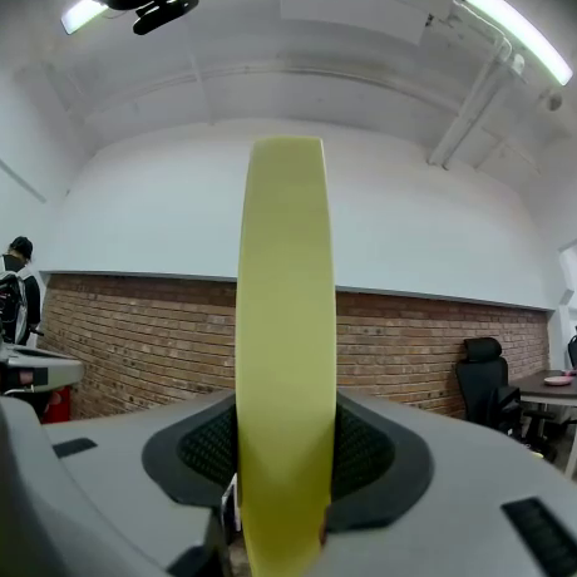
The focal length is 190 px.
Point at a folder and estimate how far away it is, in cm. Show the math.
Pixel: (286, 295)
Opposite edges: (236, 371), (335, 371)
Span in the image = 335 - 236 = 99 px
Physical span: about 5.0 cm
Distance from the camera = focal length * physical span / span in the image = 190 * 5.0 / 99 = 9.6 cm
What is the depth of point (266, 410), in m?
0.09
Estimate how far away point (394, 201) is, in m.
1.18
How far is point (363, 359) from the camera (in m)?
1.04
